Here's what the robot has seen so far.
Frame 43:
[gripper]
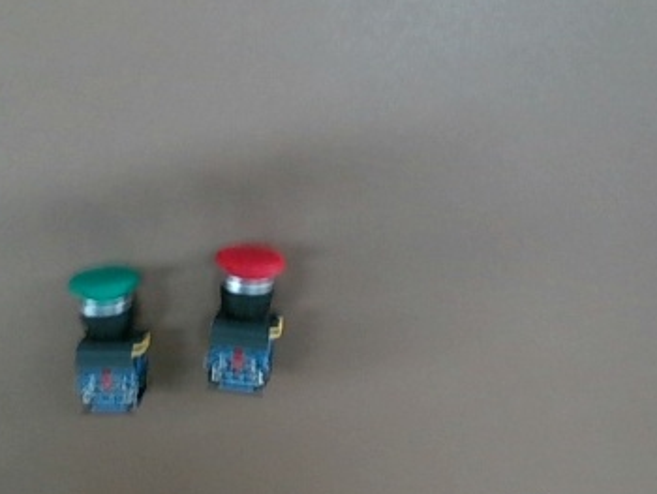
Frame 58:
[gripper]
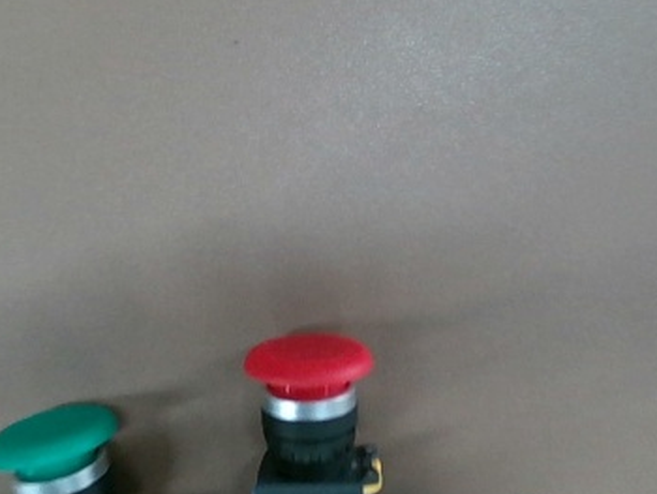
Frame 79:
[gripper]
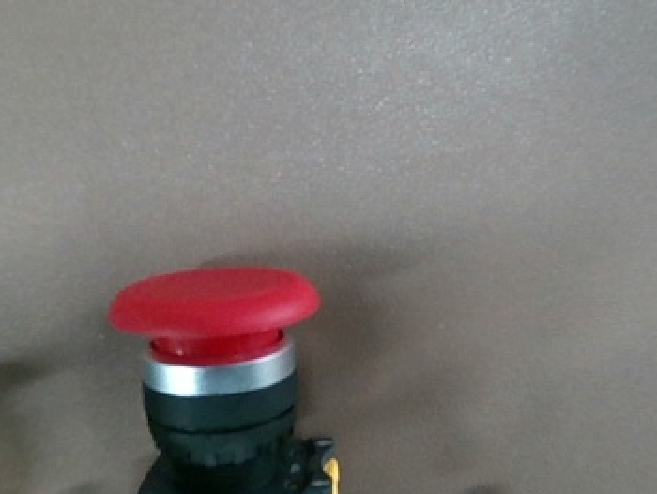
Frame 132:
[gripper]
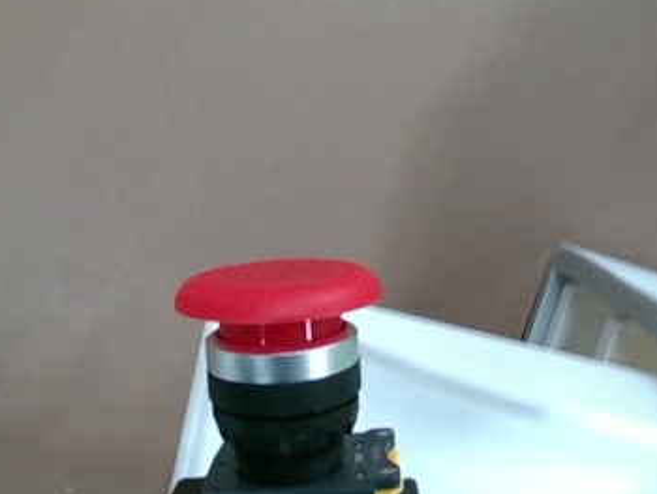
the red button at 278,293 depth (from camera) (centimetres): 13.0
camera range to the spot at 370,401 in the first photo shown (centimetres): 43.7
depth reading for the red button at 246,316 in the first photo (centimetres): 40.2
